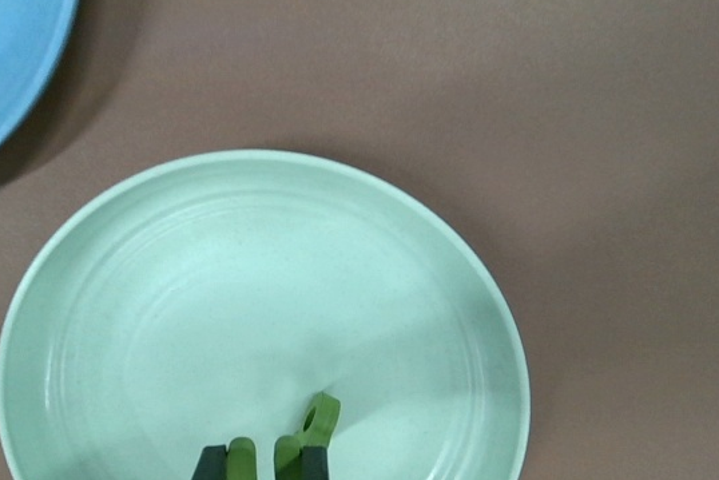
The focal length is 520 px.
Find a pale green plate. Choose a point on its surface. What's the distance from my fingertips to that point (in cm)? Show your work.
Where the fingertips would meet: pixel (264, 472), depth: about 16.4 cm
Pale green plate: pixel (231, 285), depth: about 20.3 cm
Forward = object depth - fingertip depth = 20.3 - 16.4 = 3.9 cm
Right of the fingertips: about -1.5 cm
Down from the fingertips: about -5.9 cm
Straight-line distance = sqrt(forward^2 + right^2 + down^2) = sqrt(3.9^2 + (-1.5)^2 + (-5.9)^2) = 7.2 cm
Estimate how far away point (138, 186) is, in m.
0.173
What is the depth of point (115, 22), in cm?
18.7
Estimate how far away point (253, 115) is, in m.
0.193
